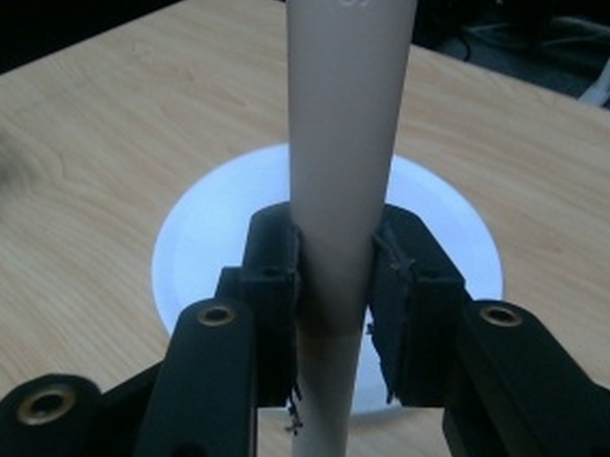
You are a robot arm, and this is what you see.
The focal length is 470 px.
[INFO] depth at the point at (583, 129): 15.5 in
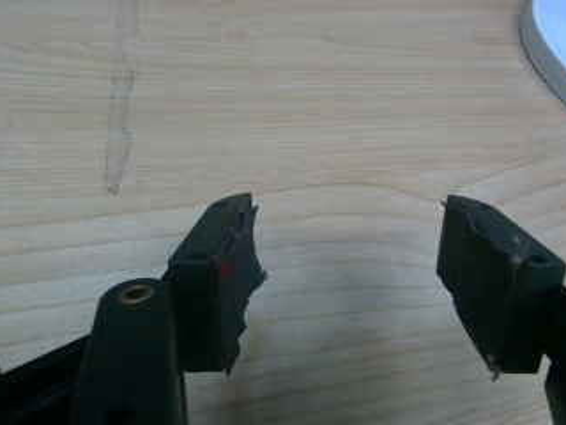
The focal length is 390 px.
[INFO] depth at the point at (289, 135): 6.6 in
